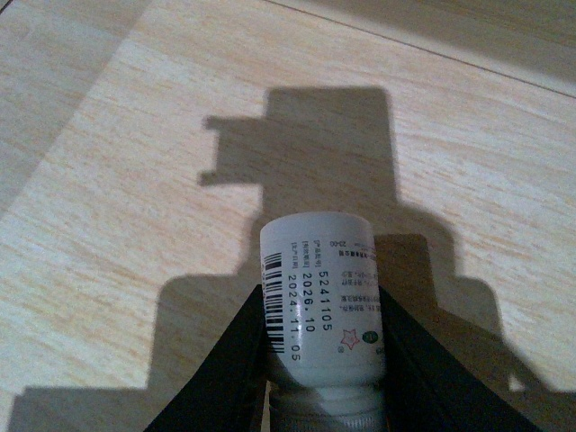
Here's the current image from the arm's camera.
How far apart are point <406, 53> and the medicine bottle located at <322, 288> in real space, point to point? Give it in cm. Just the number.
10.5
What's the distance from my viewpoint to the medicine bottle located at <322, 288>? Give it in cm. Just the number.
8.0
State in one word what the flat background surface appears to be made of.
Wood
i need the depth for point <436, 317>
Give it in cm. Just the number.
10.7
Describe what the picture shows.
A white cylindrical container printed with a barcode, dates and small text is between the dark fingers of a gripper, above a pale wood-grain surface with shadows cast across it.
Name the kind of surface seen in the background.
Pale wood-grain surface
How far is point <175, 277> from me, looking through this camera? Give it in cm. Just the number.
11.2
